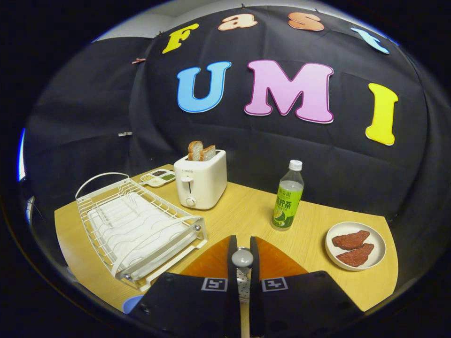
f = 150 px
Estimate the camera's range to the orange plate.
Somewhere near 3.5 inches.

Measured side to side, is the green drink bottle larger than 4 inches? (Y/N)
N

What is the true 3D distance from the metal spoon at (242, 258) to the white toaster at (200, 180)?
They're about 13.8 inches apart.

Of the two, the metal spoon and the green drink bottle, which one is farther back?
The green drink bottle is more distant.

